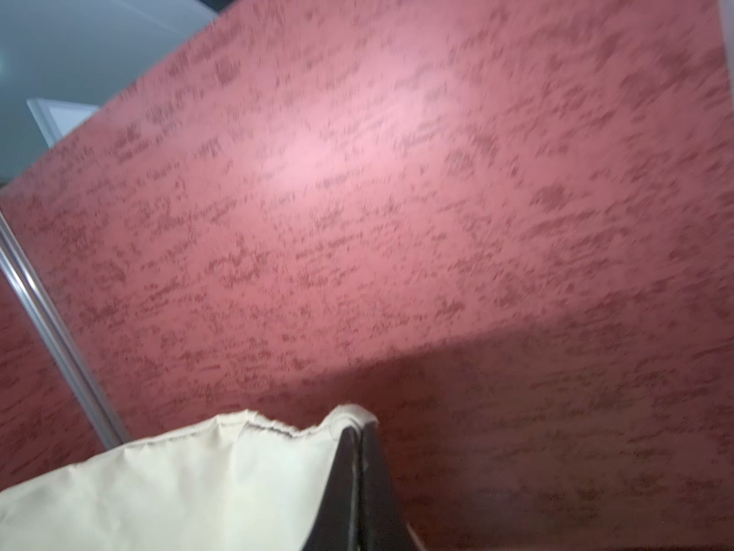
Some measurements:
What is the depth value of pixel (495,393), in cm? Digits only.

49.7

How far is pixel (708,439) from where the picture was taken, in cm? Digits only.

45.5

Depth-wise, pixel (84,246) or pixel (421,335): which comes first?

pixel (421,335)

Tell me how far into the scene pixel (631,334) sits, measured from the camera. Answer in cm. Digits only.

43.5

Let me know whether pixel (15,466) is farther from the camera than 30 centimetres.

yes

